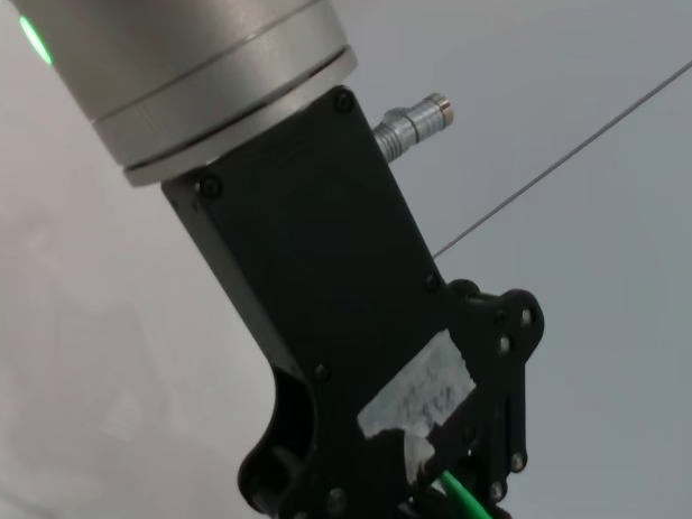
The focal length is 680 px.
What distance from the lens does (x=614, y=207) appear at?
0.460m

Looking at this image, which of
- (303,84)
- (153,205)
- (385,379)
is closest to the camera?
(303,84)

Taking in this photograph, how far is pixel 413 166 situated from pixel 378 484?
425mm

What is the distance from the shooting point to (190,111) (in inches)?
5.28

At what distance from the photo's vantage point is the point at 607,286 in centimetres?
44.8

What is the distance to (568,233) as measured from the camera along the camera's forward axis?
1.557ft

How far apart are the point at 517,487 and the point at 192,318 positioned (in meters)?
0.238

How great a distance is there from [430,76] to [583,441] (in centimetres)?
32.6

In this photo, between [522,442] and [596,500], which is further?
[596,500]

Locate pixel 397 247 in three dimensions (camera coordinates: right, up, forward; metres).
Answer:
(0.013, 0.003, 0.167)

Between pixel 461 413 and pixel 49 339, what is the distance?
223mm

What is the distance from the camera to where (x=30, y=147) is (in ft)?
1.215

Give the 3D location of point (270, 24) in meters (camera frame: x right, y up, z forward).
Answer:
(-0.015, 0.046, 0.135)

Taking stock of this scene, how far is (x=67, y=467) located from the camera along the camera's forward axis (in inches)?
12.01

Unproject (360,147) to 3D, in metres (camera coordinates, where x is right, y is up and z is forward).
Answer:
(0.003, 0.026, 0.159)

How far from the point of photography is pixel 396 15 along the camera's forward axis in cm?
62.7

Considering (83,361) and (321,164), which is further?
(83,361)

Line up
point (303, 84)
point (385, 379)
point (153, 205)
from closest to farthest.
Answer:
1. point (303, 84)
2. point (385, 379)
3. point (153, 205)

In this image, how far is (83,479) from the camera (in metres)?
0.307

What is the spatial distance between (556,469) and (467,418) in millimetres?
281

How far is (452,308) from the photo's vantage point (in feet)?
0.585

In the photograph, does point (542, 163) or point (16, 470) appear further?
point (542, 163)

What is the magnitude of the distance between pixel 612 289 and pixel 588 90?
5.93 inches
